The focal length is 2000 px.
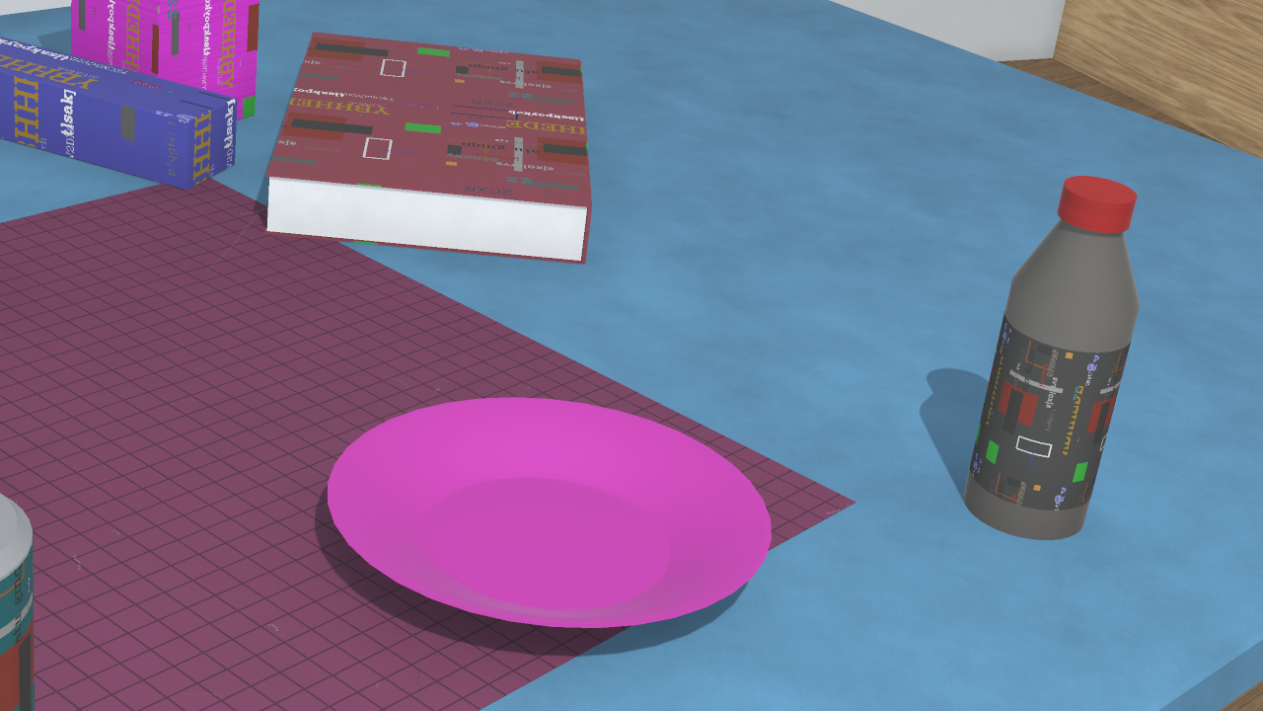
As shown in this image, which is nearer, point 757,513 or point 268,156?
point 757,513

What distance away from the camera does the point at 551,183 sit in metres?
1.074

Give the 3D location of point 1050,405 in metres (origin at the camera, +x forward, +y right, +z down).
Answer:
(0.833, 0.174, 0.021)

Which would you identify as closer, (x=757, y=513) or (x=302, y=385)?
(x=757, y=513)

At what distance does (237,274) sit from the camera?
39.45 inches

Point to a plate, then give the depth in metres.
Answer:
[549, 513], 0.822 metres

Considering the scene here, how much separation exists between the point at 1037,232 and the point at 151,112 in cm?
51.7

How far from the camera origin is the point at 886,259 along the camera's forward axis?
1126 mm

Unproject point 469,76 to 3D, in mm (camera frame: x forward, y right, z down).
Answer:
(1218, -99, -170)

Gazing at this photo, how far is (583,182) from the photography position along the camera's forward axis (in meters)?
1.082

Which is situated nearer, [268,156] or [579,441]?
[579,441]

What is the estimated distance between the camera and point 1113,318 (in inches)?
32.16

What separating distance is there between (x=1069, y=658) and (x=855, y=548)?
0.102 metres

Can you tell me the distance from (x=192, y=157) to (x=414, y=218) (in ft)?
0.438

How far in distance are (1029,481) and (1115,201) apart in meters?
0.125

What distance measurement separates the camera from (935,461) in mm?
914

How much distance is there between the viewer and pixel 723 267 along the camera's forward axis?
3.567 ft

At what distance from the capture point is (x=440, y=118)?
1.143m
